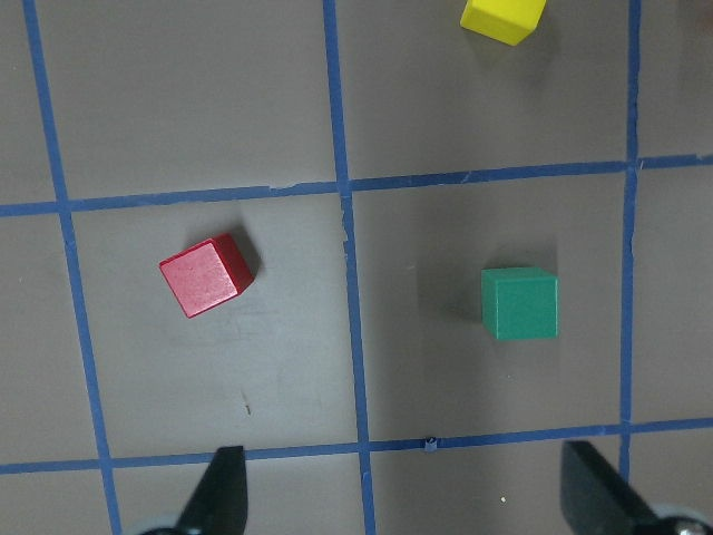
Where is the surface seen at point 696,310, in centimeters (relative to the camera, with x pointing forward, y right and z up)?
(45.5, 29.8, -3.6)

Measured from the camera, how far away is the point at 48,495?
19.12 inches

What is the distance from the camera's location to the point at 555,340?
0.460m

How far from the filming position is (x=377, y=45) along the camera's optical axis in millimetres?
416

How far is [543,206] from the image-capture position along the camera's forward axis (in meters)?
0.439

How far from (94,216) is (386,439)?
32.4cm

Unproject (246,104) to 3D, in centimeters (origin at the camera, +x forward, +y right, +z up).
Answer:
(42.4, -9.3, 13.6)

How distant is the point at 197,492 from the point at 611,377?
437 mm

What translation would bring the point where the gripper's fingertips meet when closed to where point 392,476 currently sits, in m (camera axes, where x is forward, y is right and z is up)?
(0.322, 0.019, -0.136)

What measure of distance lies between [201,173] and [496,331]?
27.5 cm

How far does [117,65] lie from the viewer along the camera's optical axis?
16.48 inches

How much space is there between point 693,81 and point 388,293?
30.5cm

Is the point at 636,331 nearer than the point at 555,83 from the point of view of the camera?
No

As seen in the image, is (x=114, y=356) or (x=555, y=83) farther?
(x=114, y=356)

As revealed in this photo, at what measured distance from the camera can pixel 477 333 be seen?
458 mm

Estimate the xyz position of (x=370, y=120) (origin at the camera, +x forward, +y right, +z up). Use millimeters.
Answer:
(427, 9, 123)

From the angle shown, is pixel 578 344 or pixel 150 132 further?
pixel 578 344

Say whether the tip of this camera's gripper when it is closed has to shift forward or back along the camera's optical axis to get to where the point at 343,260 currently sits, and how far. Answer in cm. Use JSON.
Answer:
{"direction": "forward", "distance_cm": 28.7}

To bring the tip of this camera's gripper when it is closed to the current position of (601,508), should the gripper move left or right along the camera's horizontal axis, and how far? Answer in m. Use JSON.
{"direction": "right", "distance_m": 0.044}

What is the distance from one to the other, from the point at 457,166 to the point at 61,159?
33.1 cm

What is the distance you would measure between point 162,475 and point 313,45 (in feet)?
1.334

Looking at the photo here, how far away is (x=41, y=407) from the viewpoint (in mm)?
470

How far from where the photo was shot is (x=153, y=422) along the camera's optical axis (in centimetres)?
47.3

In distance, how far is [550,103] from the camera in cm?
42.4

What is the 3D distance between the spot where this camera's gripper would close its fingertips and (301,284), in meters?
0.301
